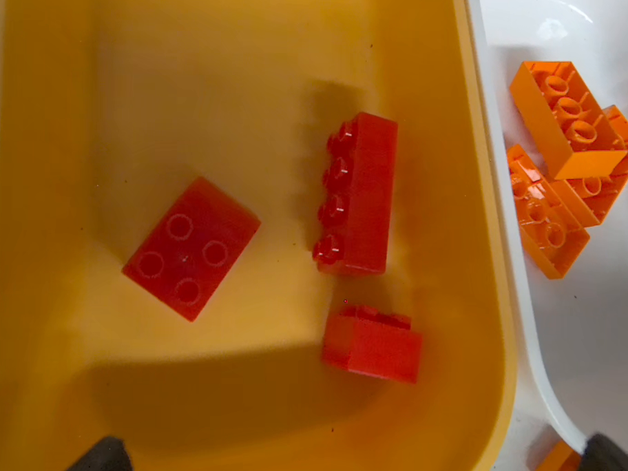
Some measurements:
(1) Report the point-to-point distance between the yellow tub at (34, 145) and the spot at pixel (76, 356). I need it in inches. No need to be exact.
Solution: around 3 inches
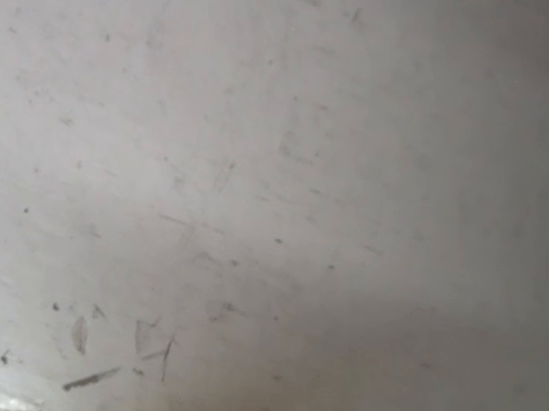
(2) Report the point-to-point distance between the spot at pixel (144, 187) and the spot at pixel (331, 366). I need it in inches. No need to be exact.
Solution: around 2 inches
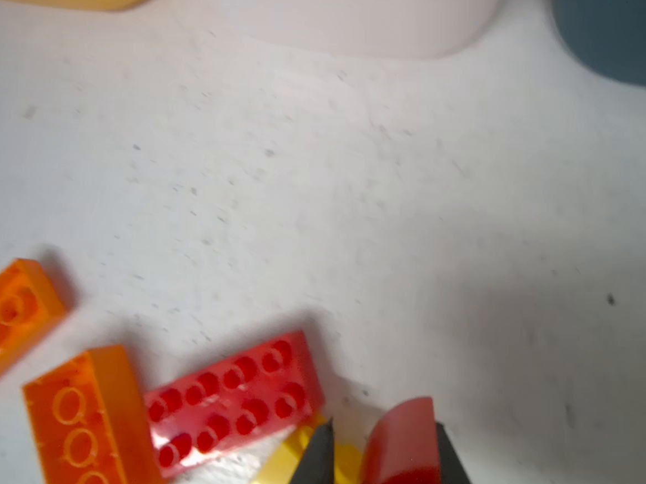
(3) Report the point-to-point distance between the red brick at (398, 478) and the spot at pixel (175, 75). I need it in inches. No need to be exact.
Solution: around 8 inches
